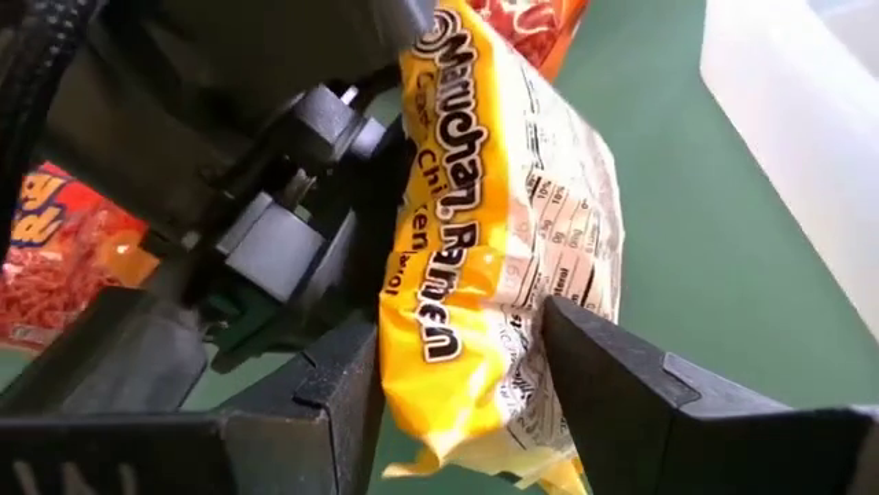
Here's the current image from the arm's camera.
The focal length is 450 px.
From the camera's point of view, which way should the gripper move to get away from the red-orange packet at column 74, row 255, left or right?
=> right
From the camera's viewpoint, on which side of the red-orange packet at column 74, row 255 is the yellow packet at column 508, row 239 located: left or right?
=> right
